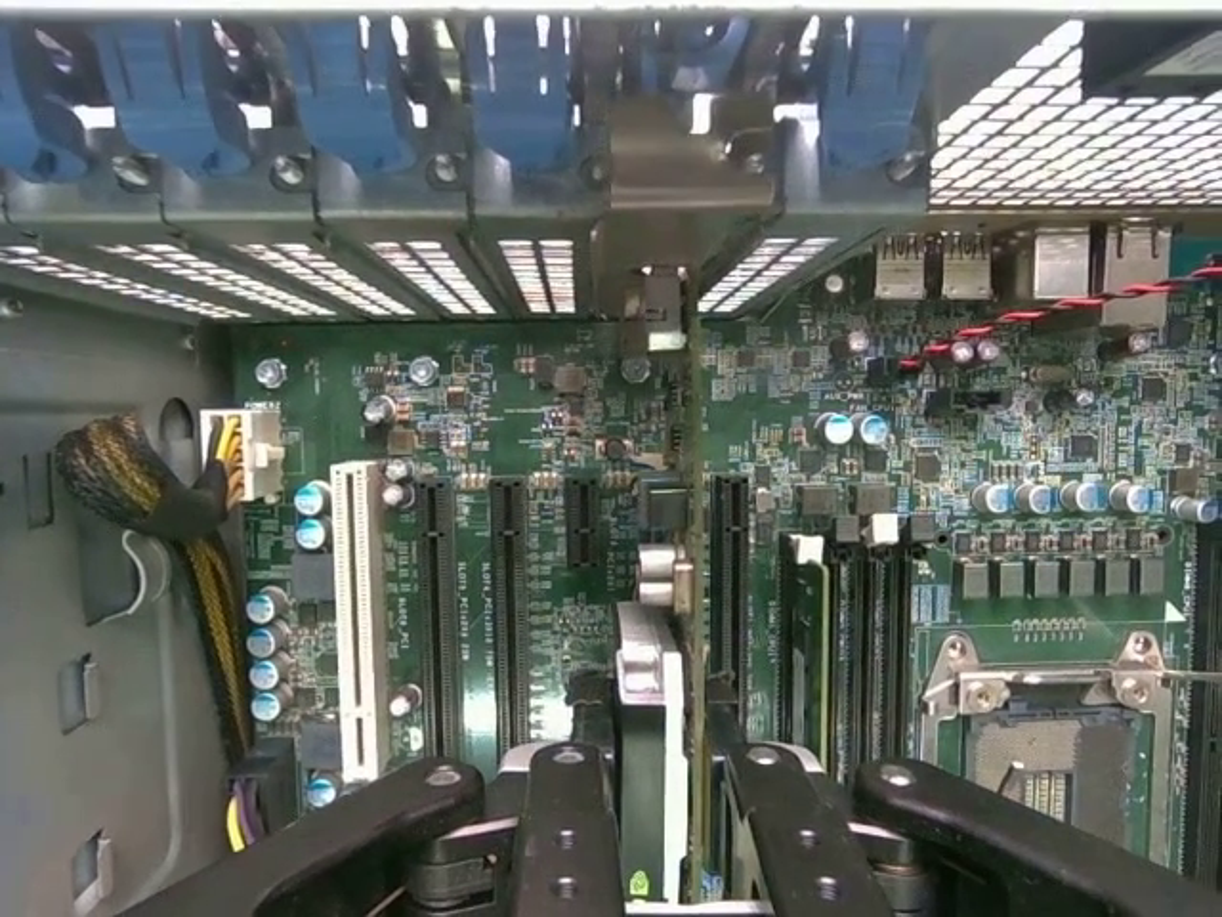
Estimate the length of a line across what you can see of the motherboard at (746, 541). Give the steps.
Physical size ≈ 27.4 cm
Endpoints: (246, 506), (1193, 573)
Size in the image = sqrt((1193 - 246)^2 + (573 - 506)^2) = 949 px
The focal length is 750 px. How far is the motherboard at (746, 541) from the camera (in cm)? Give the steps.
Depth = focal length * physical size / size in the image = 750 * 27.4 / 949 = 21.7 cm
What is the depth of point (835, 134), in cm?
9.3
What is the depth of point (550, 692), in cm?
21.4
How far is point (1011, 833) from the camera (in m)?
0.09
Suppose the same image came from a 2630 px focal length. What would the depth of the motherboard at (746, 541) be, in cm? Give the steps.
Depth = focal length * physical size / size in the image = 2630 * 27.4 / 949 = 75.9 cm
